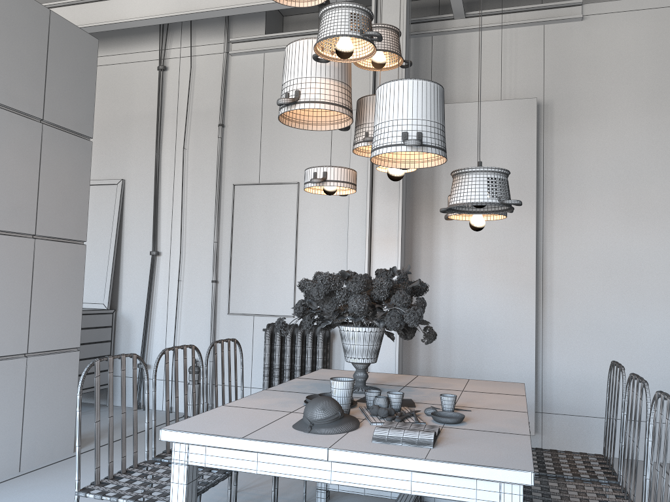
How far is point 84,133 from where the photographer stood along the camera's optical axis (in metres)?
4.50

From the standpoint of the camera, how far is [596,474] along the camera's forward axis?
8.90ft

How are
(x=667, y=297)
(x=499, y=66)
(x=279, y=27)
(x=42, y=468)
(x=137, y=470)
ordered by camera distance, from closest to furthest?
1. (x=137, y=470)
2. (x=42, y=468)
3. (x=667, y=297)
4. (x=499, y=66)
5. (x=279, y=27)

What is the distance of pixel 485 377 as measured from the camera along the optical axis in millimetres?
4928

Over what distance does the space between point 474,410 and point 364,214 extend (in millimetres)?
3047

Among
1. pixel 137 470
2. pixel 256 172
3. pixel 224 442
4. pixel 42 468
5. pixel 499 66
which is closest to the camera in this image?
pixel 224 442

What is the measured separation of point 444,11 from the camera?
5914 millimetres

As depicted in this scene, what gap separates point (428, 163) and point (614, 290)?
3138mm

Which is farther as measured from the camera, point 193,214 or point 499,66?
point 193,214

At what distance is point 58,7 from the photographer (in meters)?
6.01

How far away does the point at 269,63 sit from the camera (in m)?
5.95

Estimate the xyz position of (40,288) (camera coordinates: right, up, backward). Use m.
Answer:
(-2.08, -0.27, -4.10)

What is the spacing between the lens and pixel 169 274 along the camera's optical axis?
6111 mm

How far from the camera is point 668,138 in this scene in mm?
4809

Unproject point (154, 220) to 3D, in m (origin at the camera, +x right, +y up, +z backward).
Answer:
(-1.92, 0.32, -6.16)

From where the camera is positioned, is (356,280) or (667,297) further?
(667,297)

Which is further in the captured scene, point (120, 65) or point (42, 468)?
point (120, 65)

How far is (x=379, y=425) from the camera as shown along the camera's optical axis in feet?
7.15

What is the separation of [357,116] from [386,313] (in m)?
1.23

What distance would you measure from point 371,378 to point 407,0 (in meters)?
3.26

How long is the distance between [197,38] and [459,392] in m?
4.92

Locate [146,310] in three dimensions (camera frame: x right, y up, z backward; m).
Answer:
(-1.98, -0.62, -6.09)

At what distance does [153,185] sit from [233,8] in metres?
2.06
